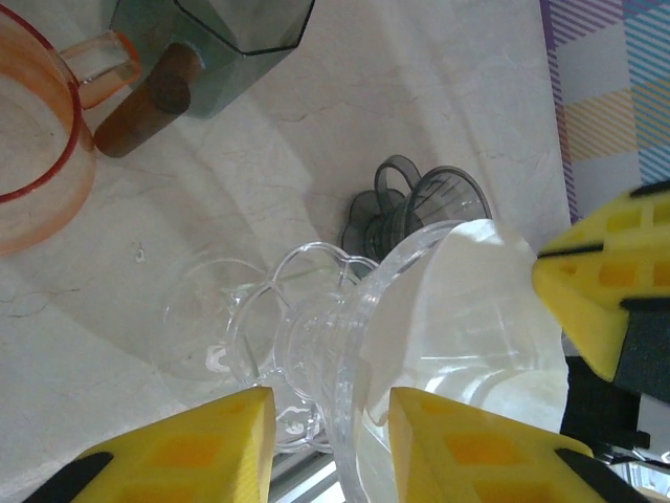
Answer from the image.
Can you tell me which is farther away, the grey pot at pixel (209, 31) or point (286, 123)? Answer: point (286, 123)
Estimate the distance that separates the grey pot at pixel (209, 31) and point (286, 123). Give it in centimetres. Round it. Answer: approx. 13 cm
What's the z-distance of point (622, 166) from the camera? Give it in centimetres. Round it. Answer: approx. 60 cm
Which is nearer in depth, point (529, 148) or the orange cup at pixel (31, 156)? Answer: the orange cup at pixel (31, 156)
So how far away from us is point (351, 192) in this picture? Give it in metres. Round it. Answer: approx. 0.35 m
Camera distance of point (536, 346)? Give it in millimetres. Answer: approx. 153 mm
